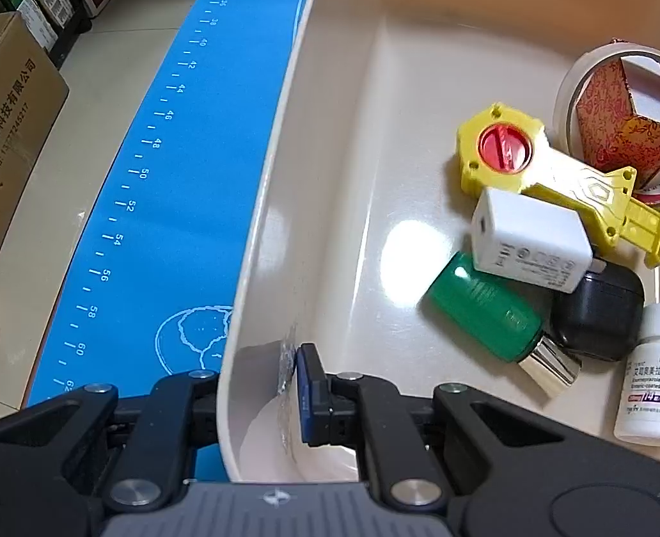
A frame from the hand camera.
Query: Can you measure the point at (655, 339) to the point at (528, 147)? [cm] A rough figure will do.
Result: 10 centimetres
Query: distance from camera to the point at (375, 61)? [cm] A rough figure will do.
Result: 24 centimetres
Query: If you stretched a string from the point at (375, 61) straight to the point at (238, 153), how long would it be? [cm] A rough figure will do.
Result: 9 centimetres
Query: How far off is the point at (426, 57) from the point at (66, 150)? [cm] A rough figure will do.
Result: 74 centimetres
